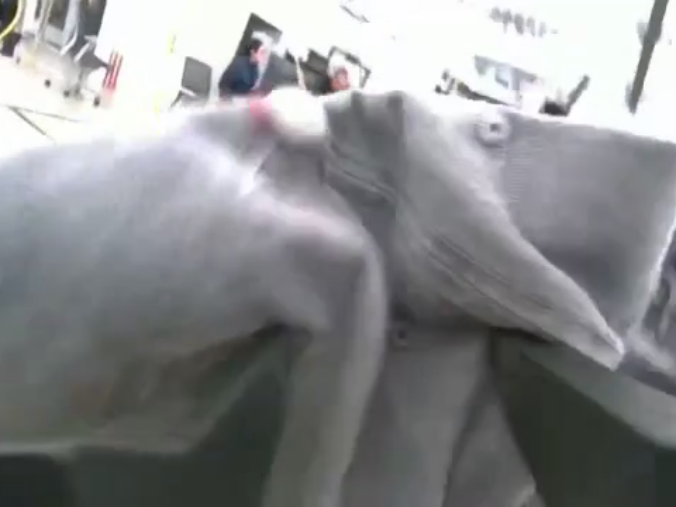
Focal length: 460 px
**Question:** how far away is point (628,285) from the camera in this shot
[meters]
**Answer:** 0.097

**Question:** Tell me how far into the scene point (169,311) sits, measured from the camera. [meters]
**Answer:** 0.086

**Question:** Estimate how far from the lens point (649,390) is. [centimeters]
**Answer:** 6.8

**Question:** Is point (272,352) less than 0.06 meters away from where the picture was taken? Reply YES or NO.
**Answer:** NO

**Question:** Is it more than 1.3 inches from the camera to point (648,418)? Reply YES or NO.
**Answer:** YES

